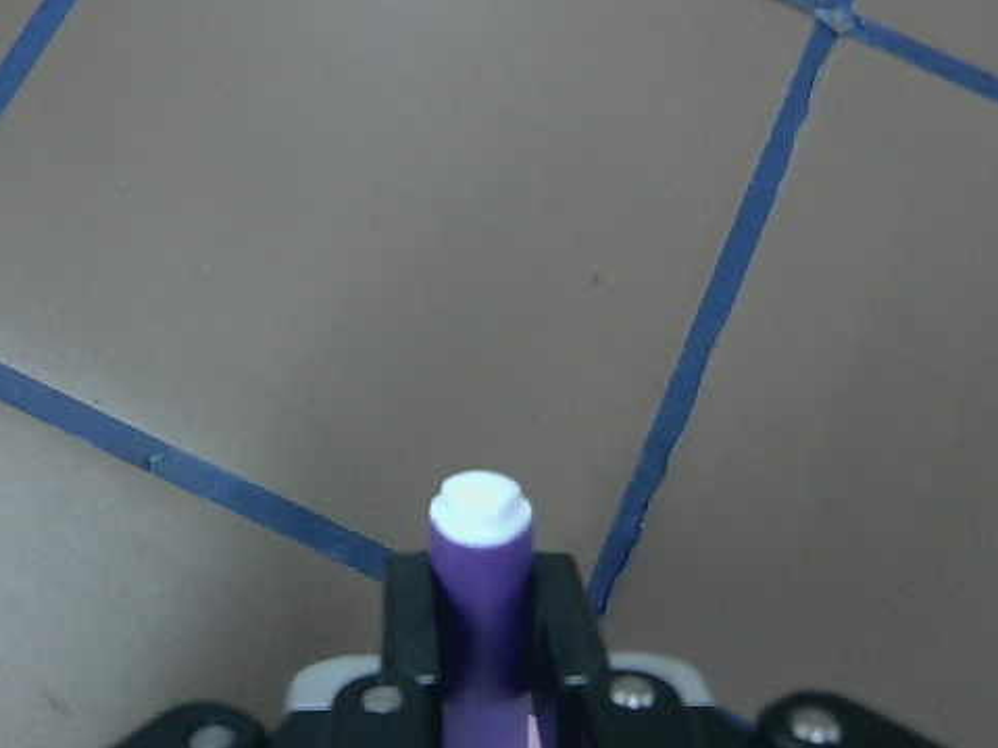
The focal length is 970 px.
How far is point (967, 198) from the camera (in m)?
0.331
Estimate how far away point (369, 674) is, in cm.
12.0
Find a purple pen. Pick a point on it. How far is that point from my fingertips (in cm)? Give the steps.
Where the fingertips would meet: pixel (478, 615), depth ≈ 16.0 cm
Purple pen: pixel (478, 513), depth ≈ 14.4 cm
Forward = object depth − fingertip depth = 14.4 − 16.0 = -1.6 cm
Right of the fingertips ≈ -0.1 cm
Down from the fingertips ≈ -2.1 cm
Total distance = √(forward² + right² + down²) = √((-1.6)² + (-0.1)² + (-2.1)²) = 2.6 cm
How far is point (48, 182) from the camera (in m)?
0.316
